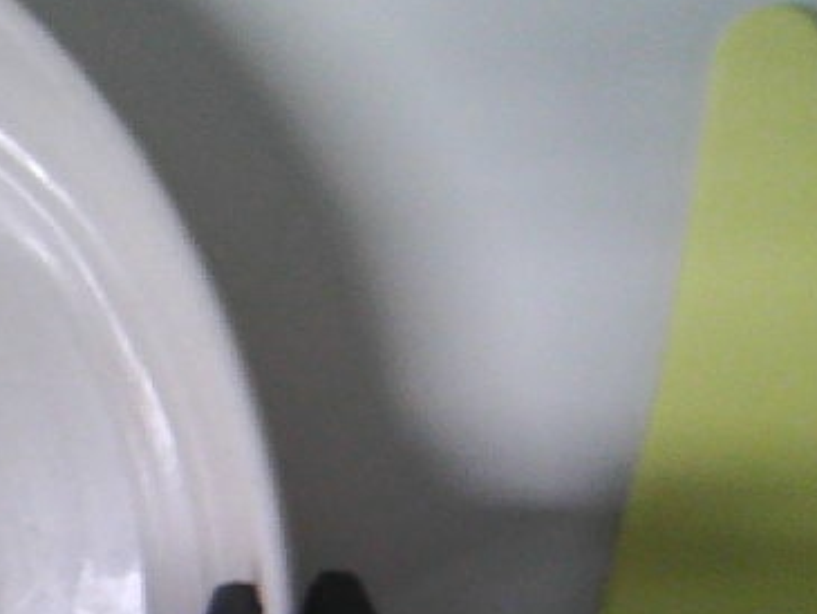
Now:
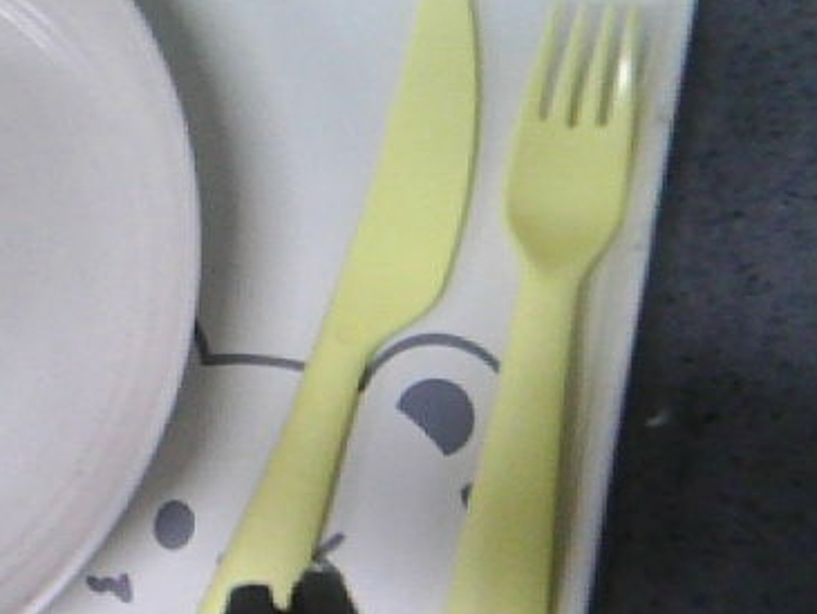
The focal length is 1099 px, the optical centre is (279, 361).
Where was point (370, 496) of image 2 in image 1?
out of view
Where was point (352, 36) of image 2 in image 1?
[584, 112]
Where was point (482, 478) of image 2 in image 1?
out of view
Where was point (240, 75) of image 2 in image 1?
[380, 205]
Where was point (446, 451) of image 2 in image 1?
out of view
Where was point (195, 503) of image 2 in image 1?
out of view
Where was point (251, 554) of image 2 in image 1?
out of view
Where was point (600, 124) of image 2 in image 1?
out of view
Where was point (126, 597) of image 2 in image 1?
out of view
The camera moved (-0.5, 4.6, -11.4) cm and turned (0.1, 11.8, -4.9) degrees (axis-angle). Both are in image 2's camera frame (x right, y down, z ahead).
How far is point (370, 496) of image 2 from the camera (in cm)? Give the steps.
Same point in image 1: out of view, so can't triangulate
Depth by eye ≈ 23.7 cm
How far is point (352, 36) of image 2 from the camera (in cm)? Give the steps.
Same point in image 1: (584, 112)
Lens distortion: small
Corrected for the turn = (584, 112) rotated by (-0.1, -11.8, 4.9) degrees = (370, 139)
Parallax in y = 139 − 36 = 103 px
Pixels from centre = 139 − 361 = -222 px
Depth = (focal length × move down − pixels from centre × move ahead) / parallax = (1099 × 4.6 − (-222) × (-11.4)) / 103 = (5055.4 − 2530.8) / 103 = 2524.6 / 103 = 24.5 cm
